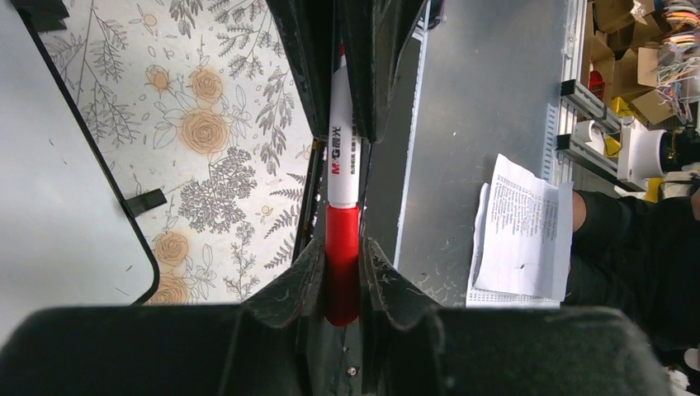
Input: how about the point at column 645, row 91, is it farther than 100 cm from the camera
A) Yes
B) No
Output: A
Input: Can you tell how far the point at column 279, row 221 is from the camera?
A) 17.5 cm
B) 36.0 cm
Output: B
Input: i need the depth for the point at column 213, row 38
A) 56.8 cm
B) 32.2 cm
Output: B
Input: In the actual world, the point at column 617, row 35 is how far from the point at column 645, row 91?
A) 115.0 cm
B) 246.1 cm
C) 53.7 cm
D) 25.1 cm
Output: C
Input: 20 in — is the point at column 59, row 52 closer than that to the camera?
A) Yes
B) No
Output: A
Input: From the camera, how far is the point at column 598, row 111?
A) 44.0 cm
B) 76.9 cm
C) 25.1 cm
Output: B
